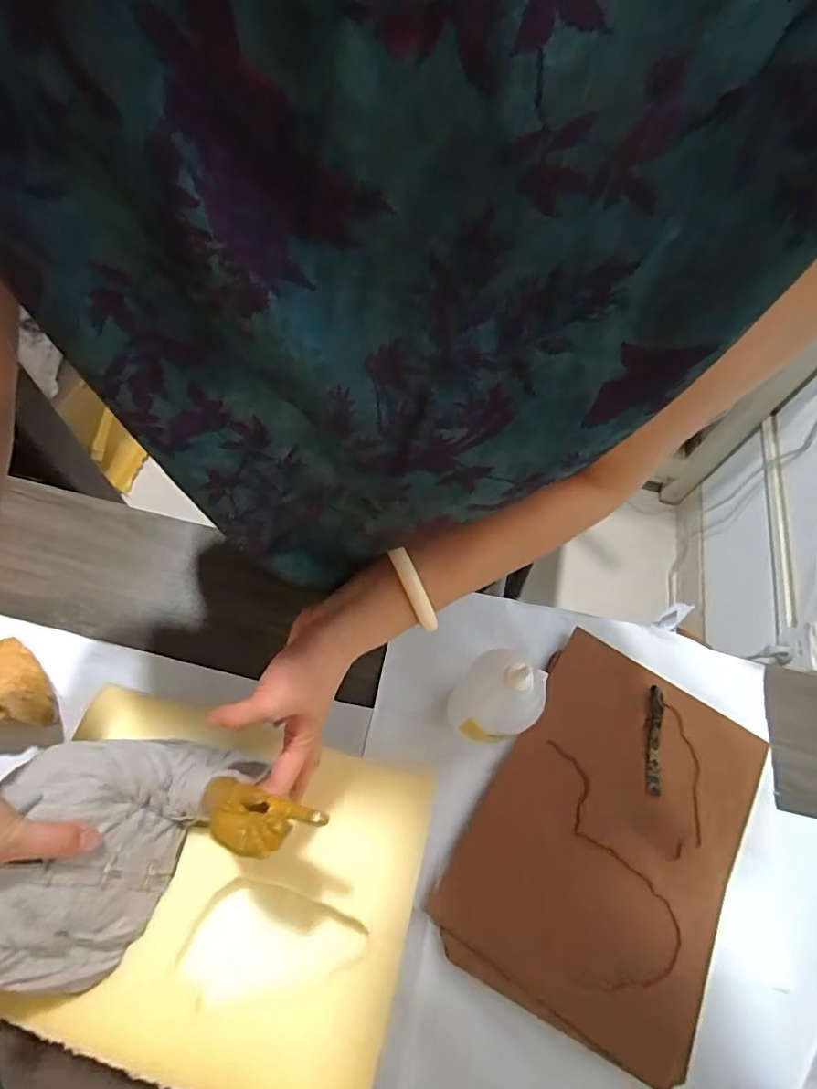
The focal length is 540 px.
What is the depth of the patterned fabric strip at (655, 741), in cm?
56.7
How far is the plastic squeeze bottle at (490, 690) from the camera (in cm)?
51.7
